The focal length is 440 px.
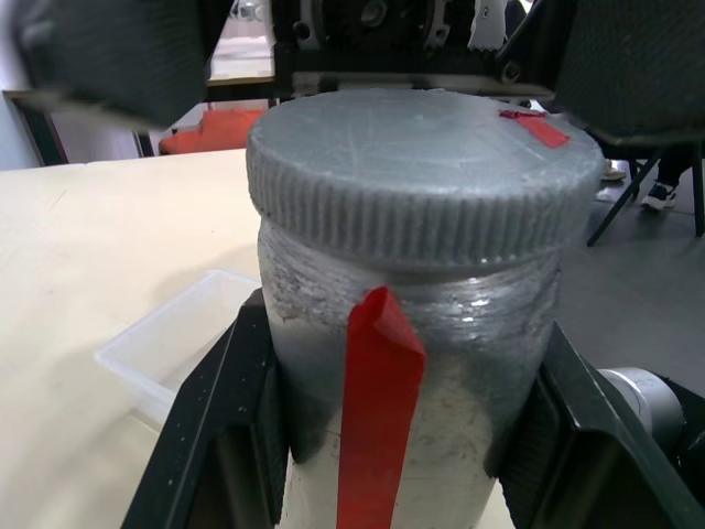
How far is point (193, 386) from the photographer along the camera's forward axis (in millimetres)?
63

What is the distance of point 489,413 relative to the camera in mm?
62

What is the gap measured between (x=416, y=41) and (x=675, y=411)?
0.36m

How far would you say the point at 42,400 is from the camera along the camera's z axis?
266 mm

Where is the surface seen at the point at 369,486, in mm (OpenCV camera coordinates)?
(2, 33, 64)

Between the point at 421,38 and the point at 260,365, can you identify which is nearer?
the point at 260,365

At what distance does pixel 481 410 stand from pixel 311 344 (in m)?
0.03

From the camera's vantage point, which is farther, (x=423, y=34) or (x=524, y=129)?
(x=423, y=34)

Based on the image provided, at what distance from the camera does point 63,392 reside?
0.27 metres

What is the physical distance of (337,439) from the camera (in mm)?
66

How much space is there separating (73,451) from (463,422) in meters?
0.26

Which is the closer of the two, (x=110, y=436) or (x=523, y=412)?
(x=523, y=412)

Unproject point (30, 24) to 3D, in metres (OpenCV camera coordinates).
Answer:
(-0.046, -0.034, 0.061)

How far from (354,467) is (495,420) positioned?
0.02m

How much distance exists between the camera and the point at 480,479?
0.07 meters

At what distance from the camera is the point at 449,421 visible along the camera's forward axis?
6.0 cm

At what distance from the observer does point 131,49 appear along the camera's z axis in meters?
0.08
